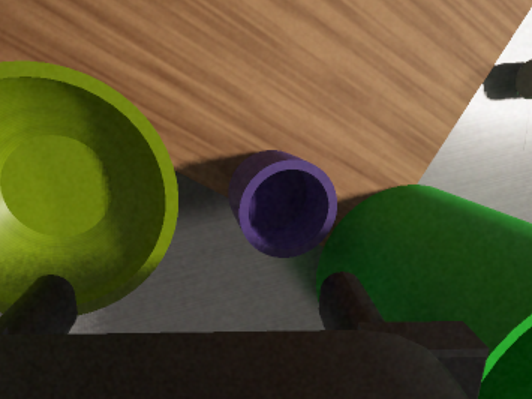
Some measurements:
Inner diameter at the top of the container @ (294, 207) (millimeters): 28 millimetres
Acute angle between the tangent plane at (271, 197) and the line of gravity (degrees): 90 degrees
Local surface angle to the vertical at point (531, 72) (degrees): 0 degrees
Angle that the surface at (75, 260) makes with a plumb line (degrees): 51 degrees
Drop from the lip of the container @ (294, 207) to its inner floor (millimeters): 21 millimetres
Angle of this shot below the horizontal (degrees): 69 degrees
